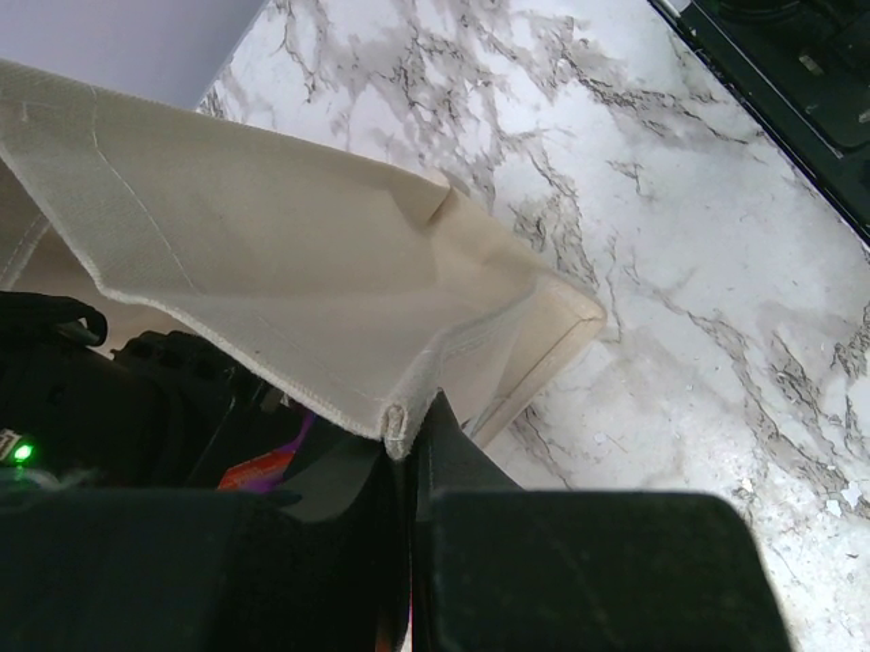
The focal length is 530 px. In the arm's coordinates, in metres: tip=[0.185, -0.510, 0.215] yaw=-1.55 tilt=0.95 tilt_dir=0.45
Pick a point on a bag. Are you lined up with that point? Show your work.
Bag: pixel (331, 227)
Where the gripper would land if lowered vertically: (590, 353)
Error right in the image ≈ -0.081 m
Error up in the image ≈ 0.063 m
Image right, in the arm's axes = (cos(yaw), sin(yaw)) = (cos(-1.55), sin(-1.55)) = (0.021, -1.000)
Image up, in the arm's axes = (-sin(yaw), cos(yaw)) = (1.000, 0.021)
Move = error right × image right + error up × image up = -0.081 × (0.021, -1.000) + 0.063 × (1.000, 0.021) = (0.061, 0.082) m
Target = tip + move = (0.185, -0.510) + (0.061, 0.082) = (0.246, -0.428) m
Length of the move = √(0.061² + 0.082²) = 0.102 m
Lined up (within 0.02 m)? 0.102 ≥ 0.02, so no
